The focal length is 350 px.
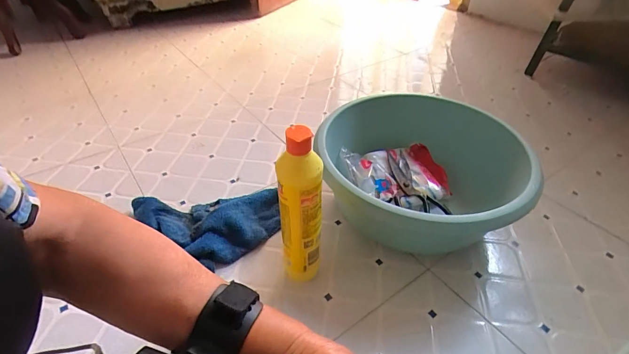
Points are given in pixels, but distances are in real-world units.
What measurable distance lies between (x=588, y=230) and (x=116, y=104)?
1.06m

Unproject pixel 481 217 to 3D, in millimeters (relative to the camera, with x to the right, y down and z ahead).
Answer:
(203, 50, 424)

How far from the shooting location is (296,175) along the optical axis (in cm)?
37.0

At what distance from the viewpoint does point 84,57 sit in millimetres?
1108

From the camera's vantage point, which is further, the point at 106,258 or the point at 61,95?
the point at 61,95

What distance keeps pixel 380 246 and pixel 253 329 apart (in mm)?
348

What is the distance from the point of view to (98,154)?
2.418ft

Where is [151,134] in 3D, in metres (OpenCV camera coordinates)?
(-0.374, -0.098, 0.800)

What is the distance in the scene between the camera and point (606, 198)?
2.104 feet

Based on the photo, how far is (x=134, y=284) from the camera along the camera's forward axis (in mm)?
240

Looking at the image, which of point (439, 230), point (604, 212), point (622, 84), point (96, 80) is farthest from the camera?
point (96, 80)

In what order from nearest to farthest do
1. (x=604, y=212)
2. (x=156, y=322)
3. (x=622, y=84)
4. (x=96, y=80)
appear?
(x=156, y=322) < (x=604, y=212) < (x=622, y=84) < (x=96, y=80)

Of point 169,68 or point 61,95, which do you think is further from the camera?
point 169,68

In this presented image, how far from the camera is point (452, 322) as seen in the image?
1.528 feet

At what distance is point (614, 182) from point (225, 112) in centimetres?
84.8

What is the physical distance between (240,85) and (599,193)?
2.809ft

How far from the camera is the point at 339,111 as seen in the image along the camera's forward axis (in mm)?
620

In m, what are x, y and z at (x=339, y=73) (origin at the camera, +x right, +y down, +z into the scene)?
(0.079, -0.327, 1.098)

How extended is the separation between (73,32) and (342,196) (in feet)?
4.38

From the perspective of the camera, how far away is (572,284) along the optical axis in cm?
50.4

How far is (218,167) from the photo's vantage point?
2.325ft

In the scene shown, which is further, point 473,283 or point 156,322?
point 473,283

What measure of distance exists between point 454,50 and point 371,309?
110.3 cm
